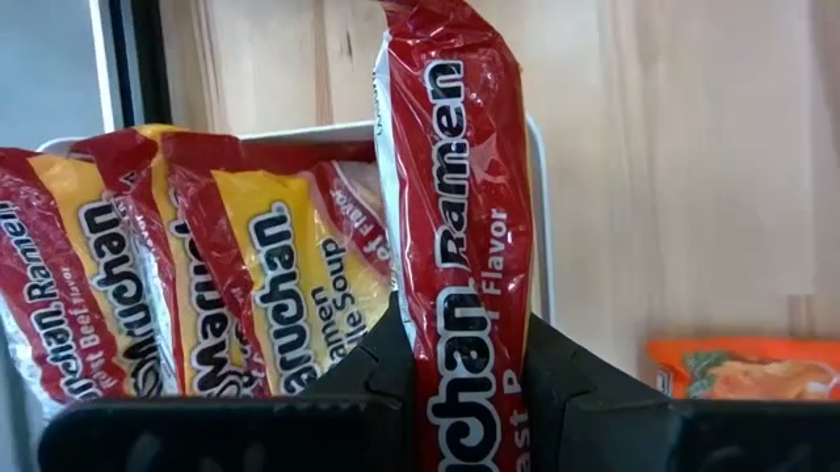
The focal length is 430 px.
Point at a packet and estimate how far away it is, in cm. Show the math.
Pixel: (450, 131)
Opposite edges: (390, 239), (532, 230)
Span in pixels = √((532 − 390)² + (239 − 230)²) = 142 px
Actual span ≈ 2.3 cm
Depth = focal length × actual span / span in pixels = 430 × 2.3 / 142 = 7.0 cm
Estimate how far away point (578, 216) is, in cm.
20.6
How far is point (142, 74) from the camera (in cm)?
22.6
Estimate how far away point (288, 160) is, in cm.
15.1
